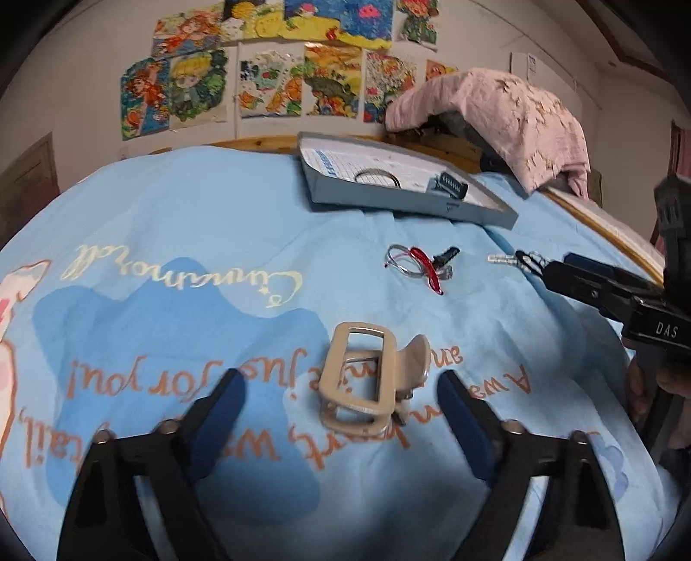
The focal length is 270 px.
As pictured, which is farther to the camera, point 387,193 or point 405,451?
point 387,193

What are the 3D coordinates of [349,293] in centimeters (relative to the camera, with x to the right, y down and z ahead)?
(0.6, -0.6, 21.0)

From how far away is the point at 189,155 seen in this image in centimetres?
26.4

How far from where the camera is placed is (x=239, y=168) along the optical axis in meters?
0.292

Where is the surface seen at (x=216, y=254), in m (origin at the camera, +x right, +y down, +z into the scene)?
(-0.104, -0.039, 0.202)

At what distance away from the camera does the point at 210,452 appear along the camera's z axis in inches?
2.78

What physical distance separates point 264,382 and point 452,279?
0.696 ft

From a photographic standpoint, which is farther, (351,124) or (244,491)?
(351,124)

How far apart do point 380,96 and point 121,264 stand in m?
1.261

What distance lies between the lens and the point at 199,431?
2.67 inches

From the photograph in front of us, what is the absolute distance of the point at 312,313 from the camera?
0.179 m

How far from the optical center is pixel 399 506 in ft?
0.301

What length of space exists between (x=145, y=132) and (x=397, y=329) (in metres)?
1.260

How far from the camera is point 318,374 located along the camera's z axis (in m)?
0.151

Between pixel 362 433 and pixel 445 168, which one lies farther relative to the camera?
pixel 445 168

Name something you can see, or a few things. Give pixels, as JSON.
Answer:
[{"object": "wooden bed rail", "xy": [616, 241]}]

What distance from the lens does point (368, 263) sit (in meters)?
0.246

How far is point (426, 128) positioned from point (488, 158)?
0.354m
